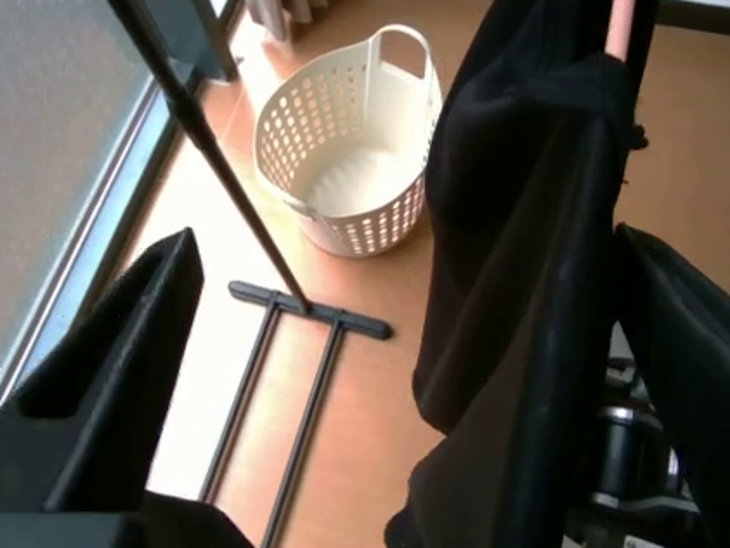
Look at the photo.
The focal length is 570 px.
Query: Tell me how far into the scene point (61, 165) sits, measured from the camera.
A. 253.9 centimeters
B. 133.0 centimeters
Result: B. 133.0 centimeters
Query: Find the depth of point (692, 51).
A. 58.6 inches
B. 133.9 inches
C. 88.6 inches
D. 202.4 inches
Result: A. 58.6 inches
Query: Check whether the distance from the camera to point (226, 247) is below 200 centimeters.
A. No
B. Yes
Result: B. Yes
